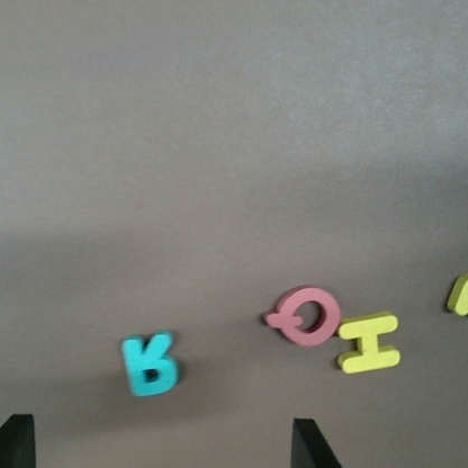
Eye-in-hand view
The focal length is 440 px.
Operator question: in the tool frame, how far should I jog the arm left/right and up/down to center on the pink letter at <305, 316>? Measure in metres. 0.072 metres to the right, 0.033 metres up.
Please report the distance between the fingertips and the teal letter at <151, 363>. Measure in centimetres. 7.3 centimetres.
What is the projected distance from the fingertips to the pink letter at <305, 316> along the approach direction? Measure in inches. 3.0 inches.
